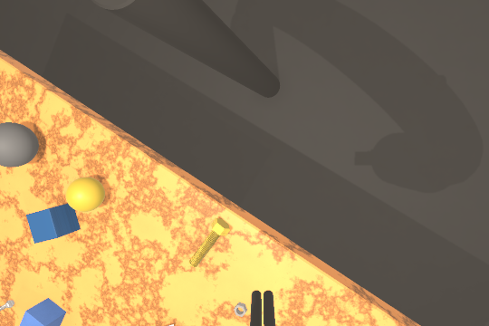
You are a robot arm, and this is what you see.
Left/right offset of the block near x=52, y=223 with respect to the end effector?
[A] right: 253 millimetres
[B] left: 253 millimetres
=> B
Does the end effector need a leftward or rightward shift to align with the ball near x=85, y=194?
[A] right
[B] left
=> B
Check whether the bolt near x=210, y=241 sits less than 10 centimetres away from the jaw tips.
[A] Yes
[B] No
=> B
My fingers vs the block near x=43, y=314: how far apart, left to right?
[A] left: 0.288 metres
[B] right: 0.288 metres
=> A
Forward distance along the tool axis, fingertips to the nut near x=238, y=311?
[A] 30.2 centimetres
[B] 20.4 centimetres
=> B
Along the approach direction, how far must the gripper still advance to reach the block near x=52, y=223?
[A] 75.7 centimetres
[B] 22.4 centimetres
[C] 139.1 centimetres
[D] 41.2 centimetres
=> B
